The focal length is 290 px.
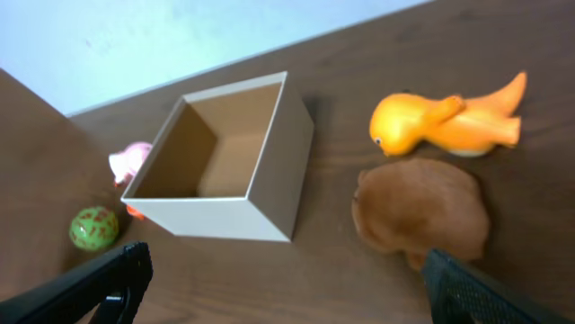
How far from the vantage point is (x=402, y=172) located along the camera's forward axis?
23.4 centimetres

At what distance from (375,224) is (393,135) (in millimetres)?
113

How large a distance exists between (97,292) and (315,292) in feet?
0.832

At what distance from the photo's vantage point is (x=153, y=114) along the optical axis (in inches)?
26.93

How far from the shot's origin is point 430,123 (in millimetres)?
289

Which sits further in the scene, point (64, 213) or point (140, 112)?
point (140, 112)

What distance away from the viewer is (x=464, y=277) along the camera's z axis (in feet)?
0.241

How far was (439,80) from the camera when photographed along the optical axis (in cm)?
38.7

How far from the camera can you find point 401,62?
0.439 metres

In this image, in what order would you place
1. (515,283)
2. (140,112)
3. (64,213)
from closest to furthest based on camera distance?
(515,283) → (64,213) → (140,112)

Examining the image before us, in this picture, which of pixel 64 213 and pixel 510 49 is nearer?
pixel 510 49

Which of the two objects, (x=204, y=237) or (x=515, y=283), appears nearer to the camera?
(x=515, y=283)

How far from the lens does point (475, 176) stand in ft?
0.960

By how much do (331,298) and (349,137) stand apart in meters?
0.204

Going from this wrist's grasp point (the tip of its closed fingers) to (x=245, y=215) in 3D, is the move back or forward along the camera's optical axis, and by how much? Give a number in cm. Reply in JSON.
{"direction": "forward", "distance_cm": 20.2}

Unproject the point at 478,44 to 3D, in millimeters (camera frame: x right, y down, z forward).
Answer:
(266, -160, 397)

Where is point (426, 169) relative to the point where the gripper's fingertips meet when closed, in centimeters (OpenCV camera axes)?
(11.3, -2.8, 13.6)

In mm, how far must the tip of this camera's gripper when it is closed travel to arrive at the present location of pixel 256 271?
255

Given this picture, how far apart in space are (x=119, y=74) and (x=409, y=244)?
2.708ft

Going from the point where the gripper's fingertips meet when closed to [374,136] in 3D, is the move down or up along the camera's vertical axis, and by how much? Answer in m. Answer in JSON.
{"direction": "up", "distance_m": 0.063}

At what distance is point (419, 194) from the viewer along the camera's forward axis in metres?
0.220

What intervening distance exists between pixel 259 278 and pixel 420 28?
0.449 meters

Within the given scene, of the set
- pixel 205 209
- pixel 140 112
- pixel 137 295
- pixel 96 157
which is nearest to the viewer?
pixel 137 295

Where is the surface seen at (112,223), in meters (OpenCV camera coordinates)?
(-0.268, 0.098, 0.451)

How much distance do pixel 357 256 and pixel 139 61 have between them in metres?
0.708

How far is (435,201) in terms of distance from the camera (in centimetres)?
21.5

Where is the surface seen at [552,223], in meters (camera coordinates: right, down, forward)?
(0.226, 0.053, 0.244)
